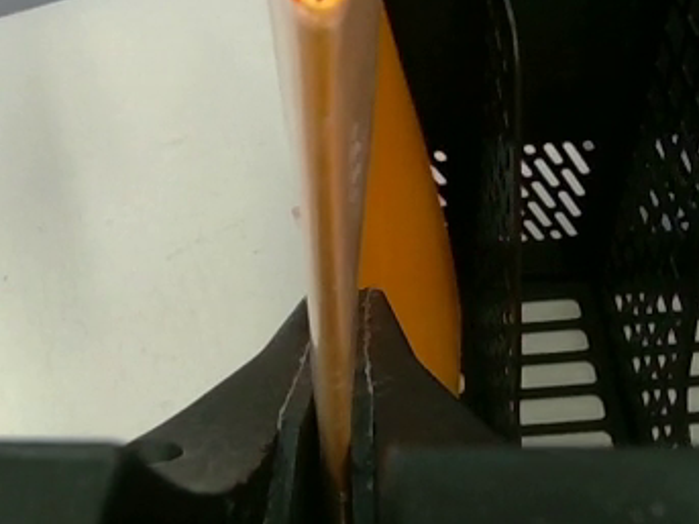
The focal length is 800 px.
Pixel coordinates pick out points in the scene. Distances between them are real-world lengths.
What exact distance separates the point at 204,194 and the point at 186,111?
103mm

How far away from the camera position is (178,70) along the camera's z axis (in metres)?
0.72

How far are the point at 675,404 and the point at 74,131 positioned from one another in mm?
518

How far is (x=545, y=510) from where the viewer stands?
0.03 meters

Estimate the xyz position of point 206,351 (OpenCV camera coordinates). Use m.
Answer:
(-0.094, 0.059, 0.535)

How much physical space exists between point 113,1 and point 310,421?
2.581 feet

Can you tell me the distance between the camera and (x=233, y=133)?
2.167 feet

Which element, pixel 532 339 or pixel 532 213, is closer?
pixel 532 213

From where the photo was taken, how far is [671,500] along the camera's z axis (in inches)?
1.28

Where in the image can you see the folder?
(323, 64)

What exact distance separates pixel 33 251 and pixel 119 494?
0.60 meters

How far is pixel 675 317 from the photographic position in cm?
38.6

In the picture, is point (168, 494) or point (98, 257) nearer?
point (168, 494)

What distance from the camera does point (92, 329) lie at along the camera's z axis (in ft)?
1.82

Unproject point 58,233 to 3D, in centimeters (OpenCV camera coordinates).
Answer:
(-22.0, -2.2, 61.1)

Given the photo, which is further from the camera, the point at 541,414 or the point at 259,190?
the point at 259,190

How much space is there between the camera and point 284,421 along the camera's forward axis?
0.285 ft

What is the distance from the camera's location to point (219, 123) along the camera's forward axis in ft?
2.20
